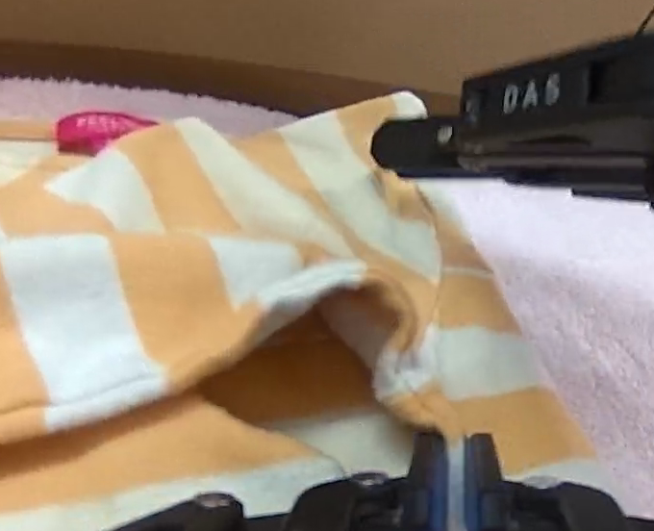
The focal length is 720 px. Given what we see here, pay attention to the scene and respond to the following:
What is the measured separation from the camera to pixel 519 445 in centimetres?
16.5

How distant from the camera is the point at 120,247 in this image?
14.7cm

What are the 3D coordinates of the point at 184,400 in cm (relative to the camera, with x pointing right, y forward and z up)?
(-2.9, 13.9, -2.6)

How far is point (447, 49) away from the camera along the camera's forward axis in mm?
347

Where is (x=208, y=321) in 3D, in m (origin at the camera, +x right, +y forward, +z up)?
(-0.025, 0.148, -0.011)

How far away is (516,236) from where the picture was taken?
0.281 m

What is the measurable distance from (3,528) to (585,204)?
0.300 meters

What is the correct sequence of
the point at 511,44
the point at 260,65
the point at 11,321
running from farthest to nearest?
the point at 511,44, the point at 260,65, the point at 11,321

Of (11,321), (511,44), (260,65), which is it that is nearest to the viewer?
(11,321)

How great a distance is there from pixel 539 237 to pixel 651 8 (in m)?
0.192

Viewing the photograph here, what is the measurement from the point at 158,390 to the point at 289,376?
4.4 cm

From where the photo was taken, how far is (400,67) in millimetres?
346

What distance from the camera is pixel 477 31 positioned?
0.344 meters

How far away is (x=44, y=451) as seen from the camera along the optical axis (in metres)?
0.125

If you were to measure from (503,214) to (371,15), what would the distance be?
0.363 ft

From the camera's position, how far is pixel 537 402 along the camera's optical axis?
17.8 cm

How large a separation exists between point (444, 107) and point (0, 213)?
262 mm

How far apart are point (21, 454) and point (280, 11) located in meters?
0.229

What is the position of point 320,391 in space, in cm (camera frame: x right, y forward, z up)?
(-0.2, 17.1, -3.0)

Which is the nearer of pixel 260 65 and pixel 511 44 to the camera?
pixel 260 65

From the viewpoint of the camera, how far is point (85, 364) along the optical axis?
0.133 meters
